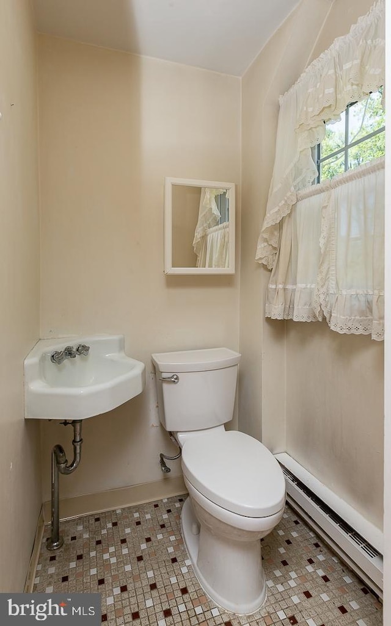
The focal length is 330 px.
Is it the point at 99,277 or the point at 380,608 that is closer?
the point at 380,608

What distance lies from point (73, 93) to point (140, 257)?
0.81m

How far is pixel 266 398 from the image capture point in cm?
169

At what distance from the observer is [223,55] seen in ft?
5.39

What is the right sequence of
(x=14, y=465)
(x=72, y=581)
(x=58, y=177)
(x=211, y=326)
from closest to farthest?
(x=14, y=465) < (x=72, y=581) < (x=58, y=177) < (x=211, y=326)

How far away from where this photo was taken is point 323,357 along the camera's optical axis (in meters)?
1.47

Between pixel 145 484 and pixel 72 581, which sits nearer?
pixel 72 581

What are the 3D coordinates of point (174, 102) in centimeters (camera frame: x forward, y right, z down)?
(170, -11, -109)

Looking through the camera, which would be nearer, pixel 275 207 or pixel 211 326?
pixel 275 207

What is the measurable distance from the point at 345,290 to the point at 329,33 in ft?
3.65

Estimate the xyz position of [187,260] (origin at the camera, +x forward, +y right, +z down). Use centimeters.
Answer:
(167, -4, -26)

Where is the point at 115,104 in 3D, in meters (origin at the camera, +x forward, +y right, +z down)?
(1.60, -0.39, -1.02)

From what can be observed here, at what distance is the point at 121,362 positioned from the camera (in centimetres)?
153

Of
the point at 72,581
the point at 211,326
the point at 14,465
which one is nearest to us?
the point at 14,465

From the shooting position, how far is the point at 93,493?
1.66 meters

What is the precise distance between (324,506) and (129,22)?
2.24m

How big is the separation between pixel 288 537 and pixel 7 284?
1544 millimetres

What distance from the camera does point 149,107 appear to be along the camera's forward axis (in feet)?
5.44

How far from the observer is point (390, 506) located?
804 millimetres

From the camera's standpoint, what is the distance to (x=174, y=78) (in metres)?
1.70

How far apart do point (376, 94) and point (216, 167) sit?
797 mm

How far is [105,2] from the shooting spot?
1341 mm

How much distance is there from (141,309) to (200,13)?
1320 mm
